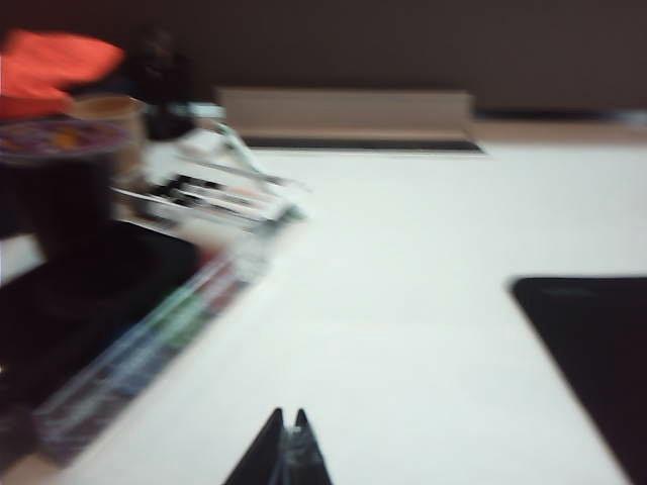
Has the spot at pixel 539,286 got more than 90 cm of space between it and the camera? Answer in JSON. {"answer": false}
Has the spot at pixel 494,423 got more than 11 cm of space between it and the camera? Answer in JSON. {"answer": true}
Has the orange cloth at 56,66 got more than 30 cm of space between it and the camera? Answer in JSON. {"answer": true}
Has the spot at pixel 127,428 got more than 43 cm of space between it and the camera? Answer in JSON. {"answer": false}
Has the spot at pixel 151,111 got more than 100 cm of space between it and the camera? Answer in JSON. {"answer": false}
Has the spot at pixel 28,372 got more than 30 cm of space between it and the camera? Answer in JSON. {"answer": false}
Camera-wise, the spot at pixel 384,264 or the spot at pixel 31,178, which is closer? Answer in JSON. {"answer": "spot at pixel 31,178"}
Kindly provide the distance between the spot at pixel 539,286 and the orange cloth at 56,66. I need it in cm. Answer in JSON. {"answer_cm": 55.1}
